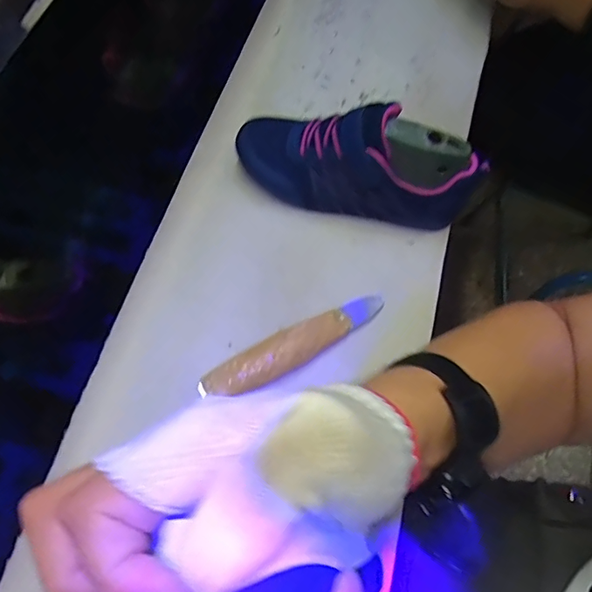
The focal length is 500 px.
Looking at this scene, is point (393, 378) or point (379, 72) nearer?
point (393, 378)

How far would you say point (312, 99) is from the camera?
1.811 feet

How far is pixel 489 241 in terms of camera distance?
4.151 ft

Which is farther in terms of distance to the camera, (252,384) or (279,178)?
(279,178)

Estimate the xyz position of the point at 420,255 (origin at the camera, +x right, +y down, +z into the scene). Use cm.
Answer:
(11.7, -3.8, 47.4)

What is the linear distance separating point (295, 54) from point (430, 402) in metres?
0.475

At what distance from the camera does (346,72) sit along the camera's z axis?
572 mm

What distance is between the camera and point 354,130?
426 mm

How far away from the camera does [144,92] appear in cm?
53.1

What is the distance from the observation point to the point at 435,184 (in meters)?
0.442

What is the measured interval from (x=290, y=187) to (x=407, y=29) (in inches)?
10.06

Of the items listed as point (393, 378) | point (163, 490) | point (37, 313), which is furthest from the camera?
point (37, 313)

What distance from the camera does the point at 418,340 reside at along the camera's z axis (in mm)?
444

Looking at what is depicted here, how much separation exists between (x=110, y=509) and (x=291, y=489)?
0.182 ft

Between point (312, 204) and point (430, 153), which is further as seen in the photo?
point (312, 204)

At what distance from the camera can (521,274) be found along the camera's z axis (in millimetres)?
1300

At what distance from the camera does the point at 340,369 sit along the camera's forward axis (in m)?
0.417

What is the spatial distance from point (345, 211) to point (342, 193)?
2.0 cm

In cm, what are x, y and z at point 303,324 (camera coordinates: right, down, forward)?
(0.6, 2.3, 41.1)

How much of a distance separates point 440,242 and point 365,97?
0.202m

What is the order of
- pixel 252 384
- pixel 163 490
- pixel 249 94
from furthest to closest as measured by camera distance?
pixel 249 94 → pixel 252 384 → pixel 163 490

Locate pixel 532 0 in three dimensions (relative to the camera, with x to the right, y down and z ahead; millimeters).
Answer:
(255, -318, 543)

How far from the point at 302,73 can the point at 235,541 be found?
53.5 cm
